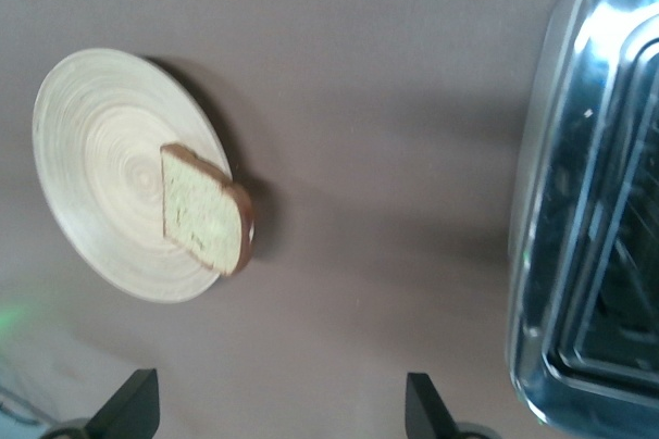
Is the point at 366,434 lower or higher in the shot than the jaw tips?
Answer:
lower
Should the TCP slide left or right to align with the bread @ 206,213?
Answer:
left
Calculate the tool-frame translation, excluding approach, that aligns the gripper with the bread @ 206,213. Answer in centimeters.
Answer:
left: 9.8 cm, up: 4.4 cm
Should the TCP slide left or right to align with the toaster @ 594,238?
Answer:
right
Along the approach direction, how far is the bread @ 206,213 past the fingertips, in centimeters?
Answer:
approx. 28.1 cm
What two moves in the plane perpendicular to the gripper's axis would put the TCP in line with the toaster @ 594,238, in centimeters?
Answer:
right: 13.5 cm, up: 5.3 cm
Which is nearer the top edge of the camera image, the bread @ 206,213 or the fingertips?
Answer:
the bread @ 206,213
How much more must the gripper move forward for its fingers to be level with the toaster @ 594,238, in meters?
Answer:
approx. 0.025 m
